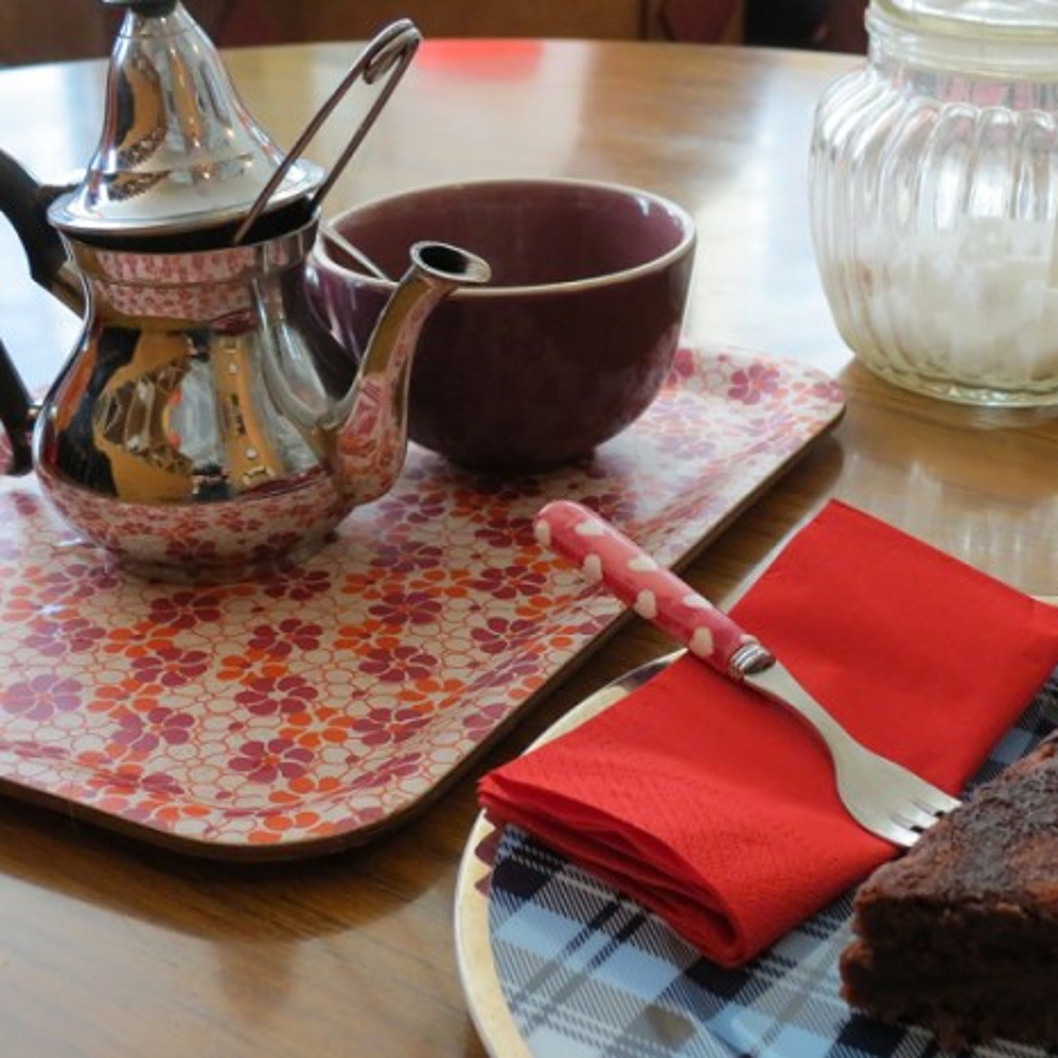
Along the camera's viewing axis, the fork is 73.2 cm out.
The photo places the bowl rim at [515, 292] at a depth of 83.2 cm.
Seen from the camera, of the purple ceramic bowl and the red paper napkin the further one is the purple ceramic bowl.
